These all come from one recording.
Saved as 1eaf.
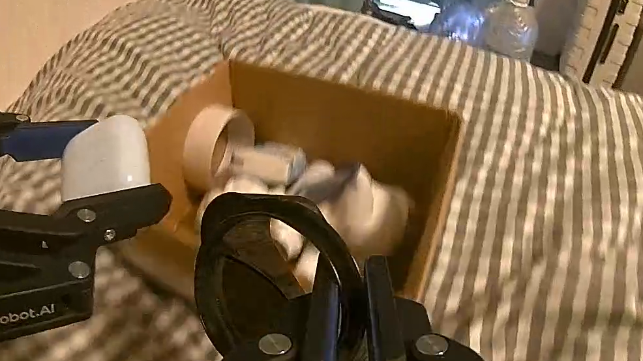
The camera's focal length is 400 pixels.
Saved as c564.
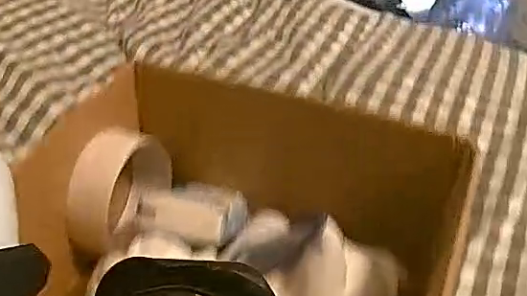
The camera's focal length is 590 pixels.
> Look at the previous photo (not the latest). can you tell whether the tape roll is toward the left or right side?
left
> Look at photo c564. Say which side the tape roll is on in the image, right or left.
left
